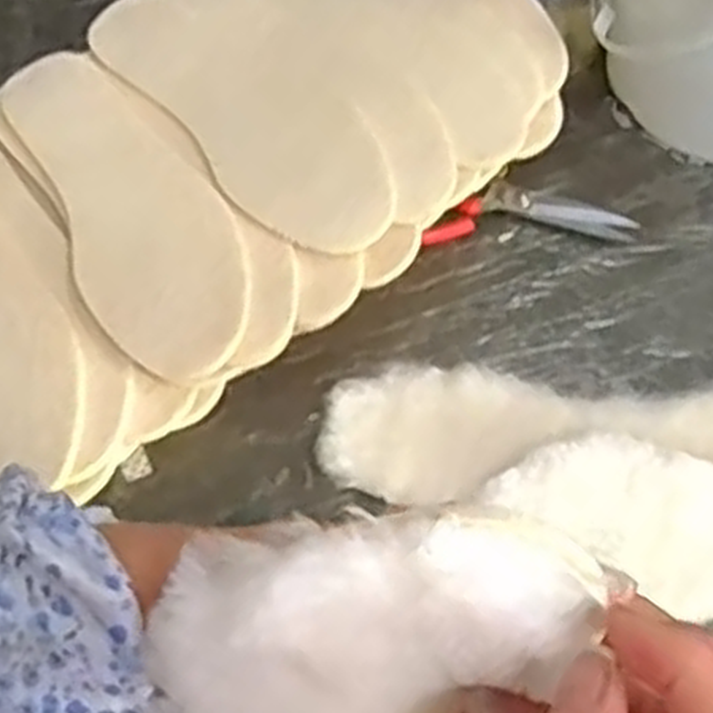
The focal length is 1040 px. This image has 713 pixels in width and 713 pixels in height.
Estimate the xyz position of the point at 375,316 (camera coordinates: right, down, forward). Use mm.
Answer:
(12, -24, 624)

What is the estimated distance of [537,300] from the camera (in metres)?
0.631

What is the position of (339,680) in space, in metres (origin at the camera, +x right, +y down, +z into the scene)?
(-0.004, 0.087, 0.282)

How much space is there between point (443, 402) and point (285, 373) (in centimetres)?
9.5

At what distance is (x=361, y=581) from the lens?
252mm

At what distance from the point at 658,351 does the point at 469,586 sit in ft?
1.305

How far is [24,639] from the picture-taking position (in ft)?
1.023

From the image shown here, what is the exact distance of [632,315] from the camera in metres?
0.625

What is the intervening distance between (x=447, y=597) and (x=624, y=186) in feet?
1.572

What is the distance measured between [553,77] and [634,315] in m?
0.158

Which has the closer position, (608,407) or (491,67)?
(608,407)

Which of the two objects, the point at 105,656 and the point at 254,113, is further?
the point at 254,113

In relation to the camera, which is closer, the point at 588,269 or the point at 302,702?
the point at 302,702

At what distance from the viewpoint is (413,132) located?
60.8cm

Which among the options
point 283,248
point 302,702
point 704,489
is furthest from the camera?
point 283,248

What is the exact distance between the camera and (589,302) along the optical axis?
0.631 metres

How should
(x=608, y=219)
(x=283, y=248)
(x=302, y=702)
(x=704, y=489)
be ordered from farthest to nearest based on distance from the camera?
(x=608, y=219) > (x=283, y=248) > (x=704, y=489) > (x=302, y=702)

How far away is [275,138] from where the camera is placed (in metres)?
0.618

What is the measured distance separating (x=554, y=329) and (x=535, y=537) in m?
0.388

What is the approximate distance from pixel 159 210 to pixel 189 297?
6.3cm

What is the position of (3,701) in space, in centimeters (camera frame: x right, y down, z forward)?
(-10.3, 10.1, 31.9)

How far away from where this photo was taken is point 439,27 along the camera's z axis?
2.126 ft

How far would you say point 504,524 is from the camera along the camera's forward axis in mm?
243
